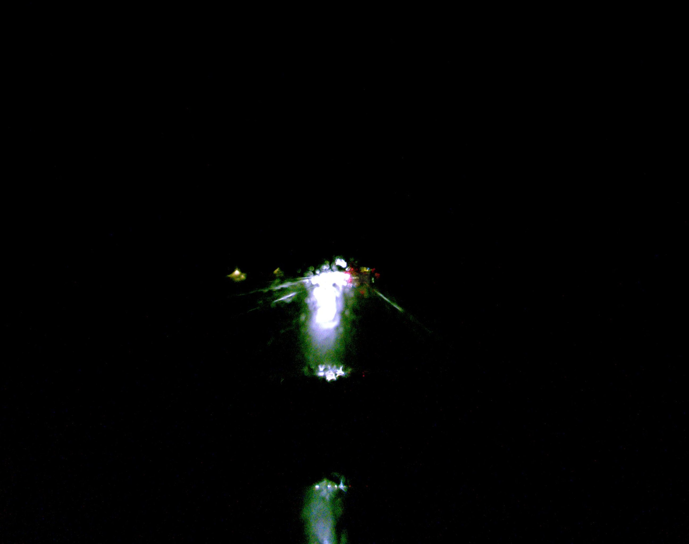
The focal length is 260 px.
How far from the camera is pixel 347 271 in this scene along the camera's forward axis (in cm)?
2659

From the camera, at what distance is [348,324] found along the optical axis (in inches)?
288

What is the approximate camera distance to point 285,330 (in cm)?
684

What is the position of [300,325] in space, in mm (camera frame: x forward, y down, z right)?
(7180, 1510, -1360)

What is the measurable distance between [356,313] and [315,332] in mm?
2230

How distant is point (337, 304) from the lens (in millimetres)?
11621

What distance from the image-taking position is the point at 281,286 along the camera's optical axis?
27.6 metres

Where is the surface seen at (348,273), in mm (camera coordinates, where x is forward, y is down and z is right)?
(26588, 317, -81)

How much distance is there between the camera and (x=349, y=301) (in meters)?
12.6

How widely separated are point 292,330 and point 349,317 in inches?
90.2

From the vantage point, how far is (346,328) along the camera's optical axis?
6.95 metres

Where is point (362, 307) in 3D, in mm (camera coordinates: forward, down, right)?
(10615, 1498, 546)

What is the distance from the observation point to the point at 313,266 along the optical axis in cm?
7781

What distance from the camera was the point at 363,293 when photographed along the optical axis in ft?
87.2
